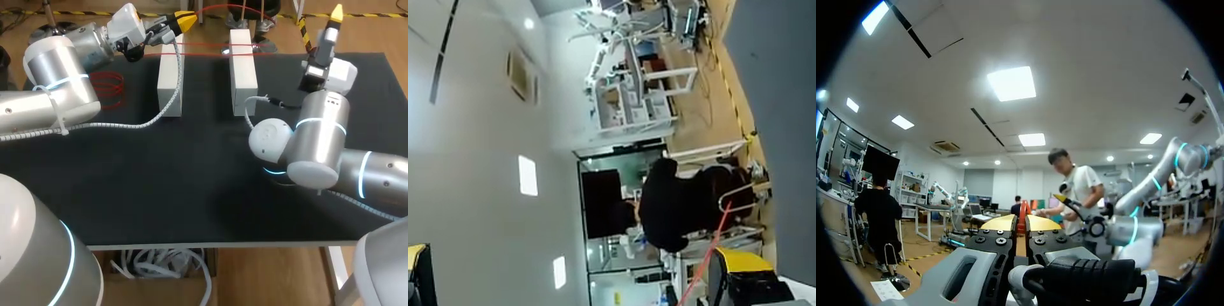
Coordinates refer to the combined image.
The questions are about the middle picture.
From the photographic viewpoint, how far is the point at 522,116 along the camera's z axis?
380.1 centimetres

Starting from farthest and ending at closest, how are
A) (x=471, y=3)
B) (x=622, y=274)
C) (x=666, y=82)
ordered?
(x=622, y=274), (x=666, y=82), (x=471, y=3)

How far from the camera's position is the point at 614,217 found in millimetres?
1666

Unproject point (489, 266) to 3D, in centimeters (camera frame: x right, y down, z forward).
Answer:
(-131.9, 130.3, 229.8)

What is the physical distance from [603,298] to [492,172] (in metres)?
4.470

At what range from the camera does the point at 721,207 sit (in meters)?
1.200

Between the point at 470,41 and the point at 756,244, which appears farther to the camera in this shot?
the point at 470,41

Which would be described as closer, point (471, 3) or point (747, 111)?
point (747, 111)

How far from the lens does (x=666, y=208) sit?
136.9 cm

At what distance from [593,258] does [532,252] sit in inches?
103.79

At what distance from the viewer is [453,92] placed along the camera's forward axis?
210.8 cm

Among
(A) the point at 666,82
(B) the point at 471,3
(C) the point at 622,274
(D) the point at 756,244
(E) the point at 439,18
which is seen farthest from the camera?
(C) the point at 622,274

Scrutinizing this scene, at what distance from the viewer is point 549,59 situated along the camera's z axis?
5289 millimetres

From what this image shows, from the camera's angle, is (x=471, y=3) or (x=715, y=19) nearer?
(x=715, y=19)

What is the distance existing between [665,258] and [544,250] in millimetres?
2753

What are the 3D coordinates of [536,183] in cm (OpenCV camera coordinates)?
(-126.6, 53.6, 404.9)

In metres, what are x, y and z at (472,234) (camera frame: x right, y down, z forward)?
(-1.397, 0.860, 2.145)

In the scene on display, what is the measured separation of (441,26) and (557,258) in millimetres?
4297

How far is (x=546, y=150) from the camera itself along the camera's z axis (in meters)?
4.707

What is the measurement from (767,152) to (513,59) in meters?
4.165

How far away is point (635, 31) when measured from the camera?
8.325ft

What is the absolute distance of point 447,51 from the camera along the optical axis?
6.593 feet

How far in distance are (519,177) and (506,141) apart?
22.91 inches
